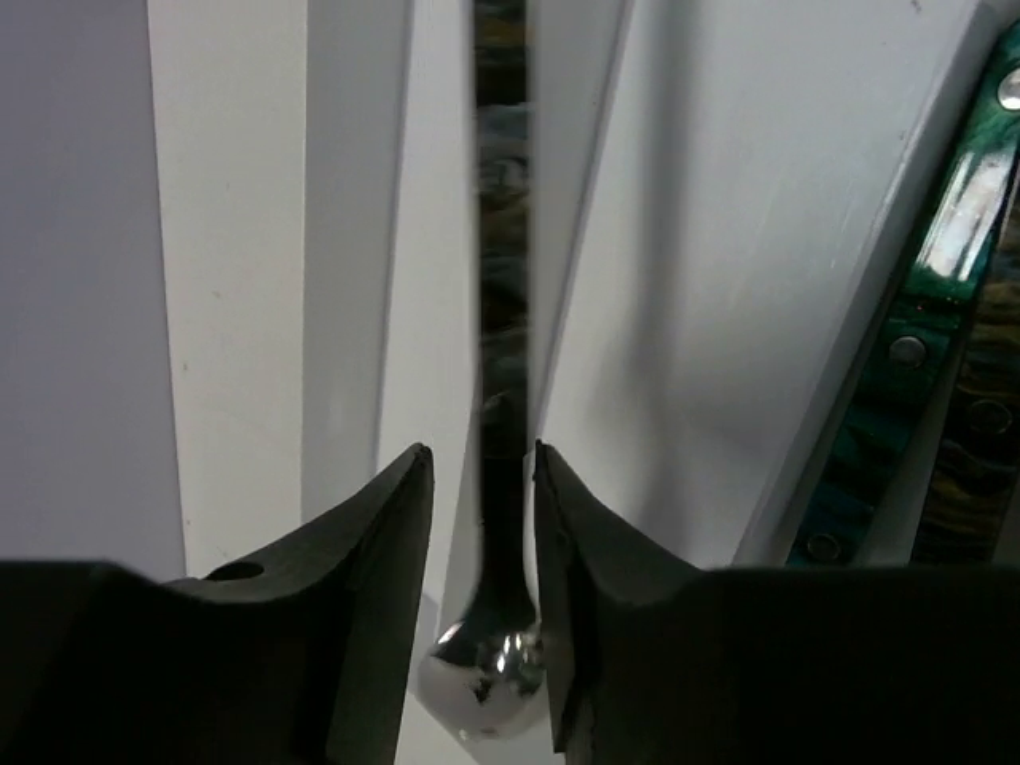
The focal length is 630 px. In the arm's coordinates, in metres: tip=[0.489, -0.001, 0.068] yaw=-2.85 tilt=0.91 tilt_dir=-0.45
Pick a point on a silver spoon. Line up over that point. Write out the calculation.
Silver spoon: pixel (494, 670)
Spot straight below the gripper: (602, 411)
Error right in the picture ~ 0.019 m (measured parallel to the ground, though from here the point appears left of the landing spot)
Error up in the picture ~ -0.041 m
Picture right, in the arm's axes = (cos(yaw), sin(yaw)) = (cos(-2.85), sin(-2.85)) = (-0.958, -0.287)
Picture up, in the arm's axes = (-sin(yaw), cos(yaw)) = (0.287, -0.958)
Move = error right * picture right + error up * picture up = 0.019 * (-0.958, -0.287) + (-0.041) * (0.287, -0.958) = (-0.030, 0.034) m
New position = tip + move = (0.489, -0.001) + (-0.030, 0.034) = (0.459, 0.033) m
Distance to move = sqrt((-0.030)**2 + 0.034**2) = 0.045 m
Already lined up (within 0.02 m)? 0.045 >= 0.02, so no
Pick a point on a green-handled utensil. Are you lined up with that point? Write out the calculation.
Green-handled utensil: pixel (941, 287)
Spot straight below the gripper: (602, 411)
Error right in the picture ~ 0.077 m
Error up in the picture ~ 0.046 m
Picture right, in the arm's axes = (cos(yaw), sin(yaw)) = (cos(-2.85), sin(-2.85)) = (-0.958, -0.287)
Picture up, in the arm's axes = (-sin(yaw), cos(yaw)) = (0.287, -0.958)
Move = error right * picture right + error up * picture up = 0.077 * (-0.958, -0.287) + 0.046 * (0.287, -0.958) = (-0.061, -0.066) m
New position = tip + move = (0.489, -0.001) + (-0.061, -0.066) = (0.428, -0.067) m
Distance to move = sqrt((-0.061)**2 + (-0.066)**2) = 0.090 m
Lined up (within 0.02 m)? 0.090 >= 0.02, so no
